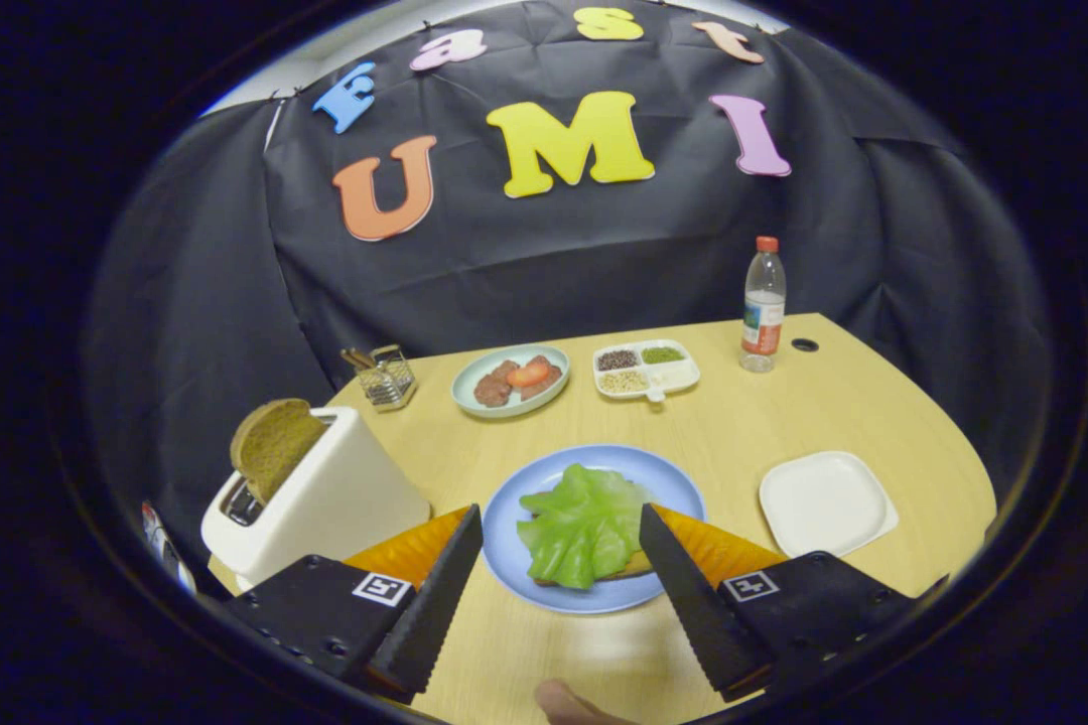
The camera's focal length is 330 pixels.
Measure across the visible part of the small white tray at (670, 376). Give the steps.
Actual span ~ 17.0 cm
Edge pixels: (593, 378), (696, 365)
Span in pixels = sqrt((696 - 593)**2 + (378 - 365)**2) = 104 px
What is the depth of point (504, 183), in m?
0.644
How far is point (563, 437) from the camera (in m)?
0.419
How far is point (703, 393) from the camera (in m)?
0.447
